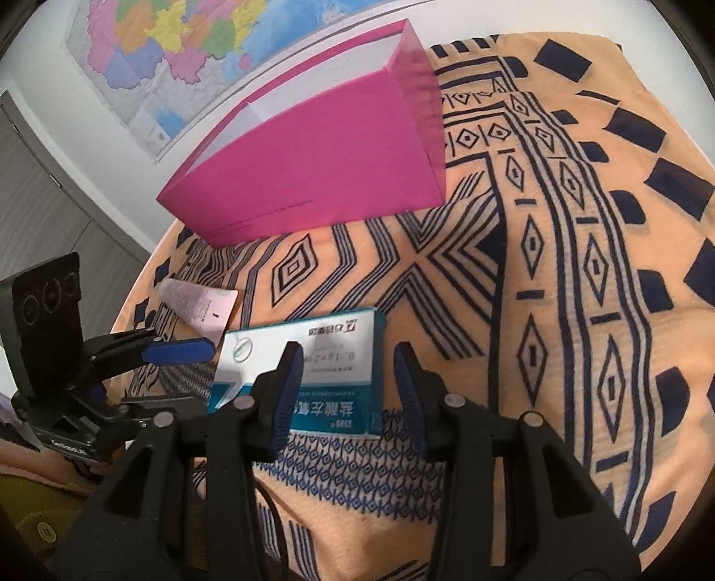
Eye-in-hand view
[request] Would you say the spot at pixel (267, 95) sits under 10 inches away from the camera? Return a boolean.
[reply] False
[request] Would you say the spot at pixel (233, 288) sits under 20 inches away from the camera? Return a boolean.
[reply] True
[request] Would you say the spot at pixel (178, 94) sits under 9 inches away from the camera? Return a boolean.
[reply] False
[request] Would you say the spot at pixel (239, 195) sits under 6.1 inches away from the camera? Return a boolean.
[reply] False
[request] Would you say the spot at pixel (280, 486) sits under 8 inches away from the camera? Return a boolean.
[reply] True
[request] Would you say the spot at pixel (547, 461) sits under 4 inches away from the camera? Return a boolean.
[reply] True
